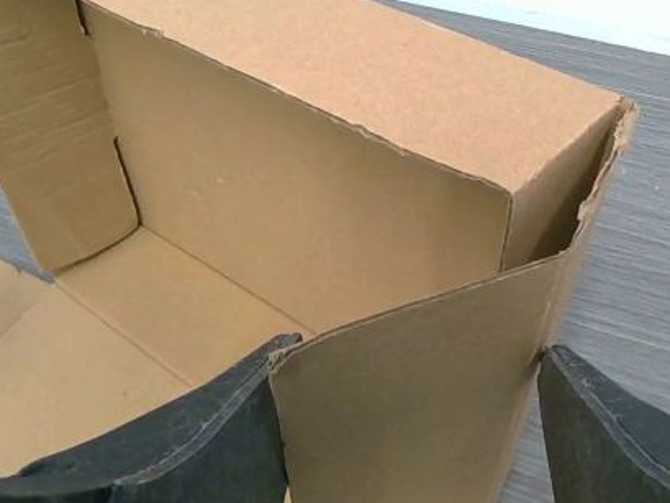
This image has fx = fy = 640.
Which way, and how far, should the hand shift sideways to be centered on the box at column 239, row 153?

left: 7.9 cm

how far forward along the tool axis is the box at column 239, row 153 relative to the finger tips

13.5 cm

